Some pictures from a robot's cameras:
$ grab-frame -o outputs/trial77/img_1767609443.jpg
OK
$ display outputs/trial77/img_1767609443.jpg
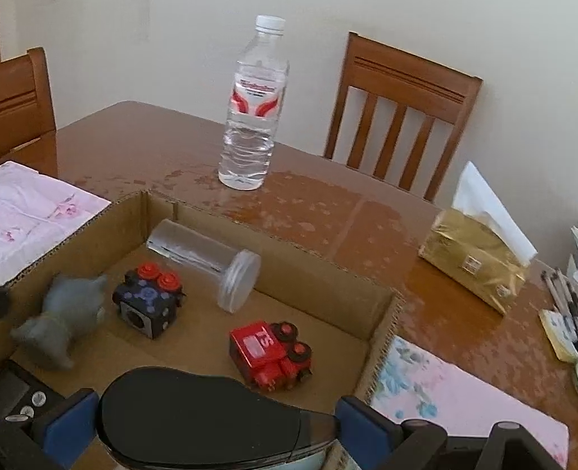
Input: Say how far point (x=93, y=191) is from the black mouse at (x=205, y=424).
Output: 0.425 metres
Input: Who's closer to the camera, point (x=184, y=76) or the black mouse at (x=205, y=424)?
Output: the black mouse at (x=205, y=424)
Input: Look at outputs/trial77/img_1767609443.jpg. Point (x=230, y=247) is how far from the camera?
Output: 0.334 metres
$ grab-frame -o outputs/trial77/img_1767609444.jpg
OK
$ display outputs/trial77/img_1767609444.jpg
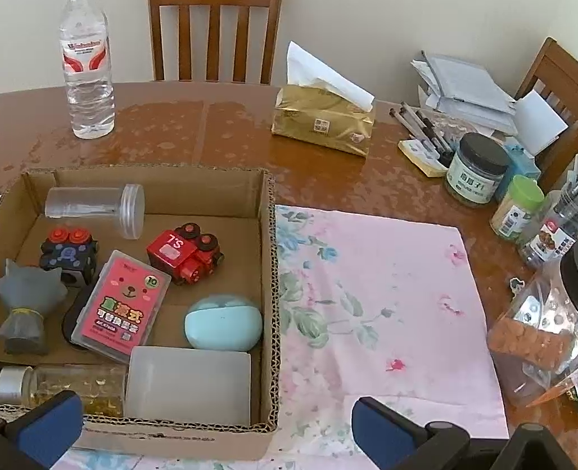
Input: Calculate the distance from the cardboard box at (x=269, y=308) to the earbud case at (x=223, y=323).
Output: 0.042 metres
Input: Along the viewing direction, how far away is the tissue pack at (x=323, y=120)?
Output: 0.526 metres
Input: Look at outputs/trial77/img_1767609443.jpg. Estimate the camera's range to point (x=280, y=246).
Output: 0.342 metres
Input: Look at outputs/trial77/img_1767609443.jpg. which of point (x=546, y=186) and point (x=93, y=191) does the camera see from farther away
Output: point (x=546, y=186)
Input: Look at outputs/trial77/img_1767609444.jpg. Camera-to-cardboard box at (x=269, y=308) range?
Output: 0.281 metres
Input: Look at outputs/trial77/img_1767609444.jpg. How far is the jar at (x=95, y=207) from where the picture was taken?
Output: 0.351 metres
